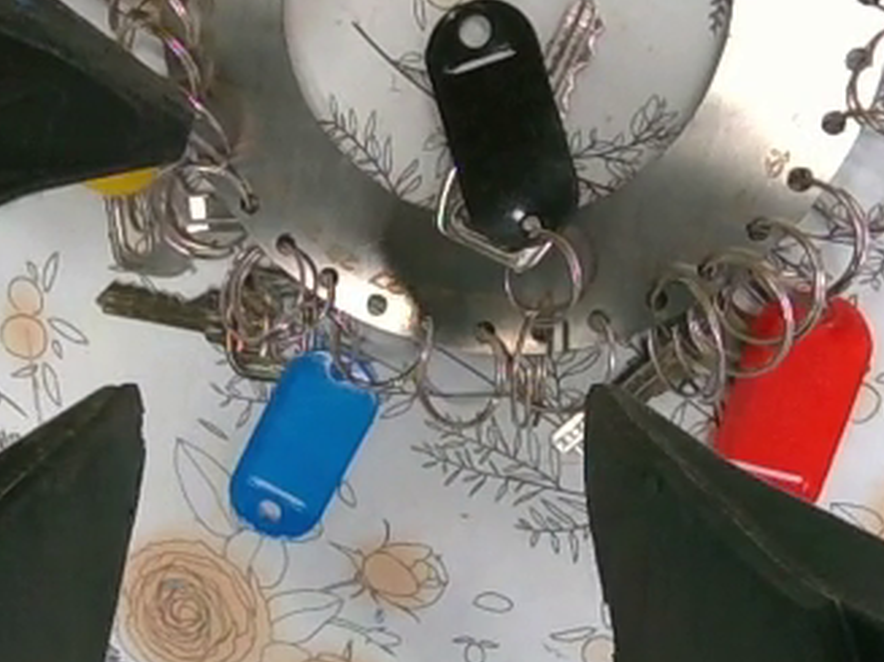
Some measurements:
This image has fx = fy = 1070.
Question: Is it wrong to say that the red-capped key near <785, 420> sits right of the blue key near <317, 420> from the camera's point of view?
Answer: No.

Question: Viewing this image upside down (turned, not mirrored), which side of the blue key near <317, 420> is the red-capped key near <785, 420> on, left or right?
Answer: Left.

